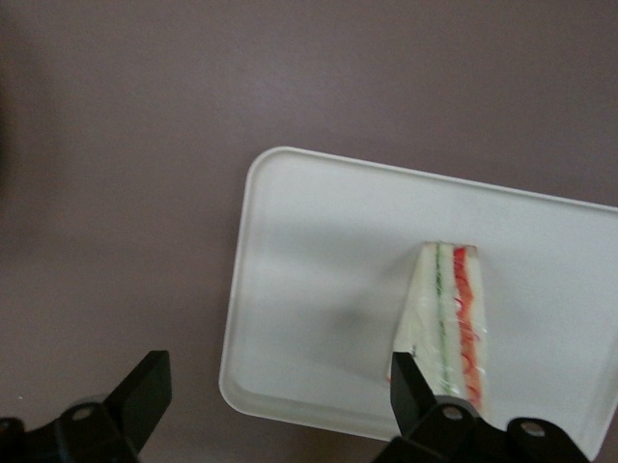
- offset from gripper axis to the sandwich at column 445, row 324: right: 12.8 cm, down: 4.9 cm
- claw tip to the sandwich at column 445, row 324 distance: 20.3 cm
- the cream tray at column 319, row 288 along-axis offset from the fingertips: 19.0 cm
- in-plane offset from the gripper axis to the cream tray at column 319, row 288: right: 2.0 cm, down: 2.9 cm
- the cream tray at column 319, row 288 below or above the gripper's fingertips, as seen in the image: above
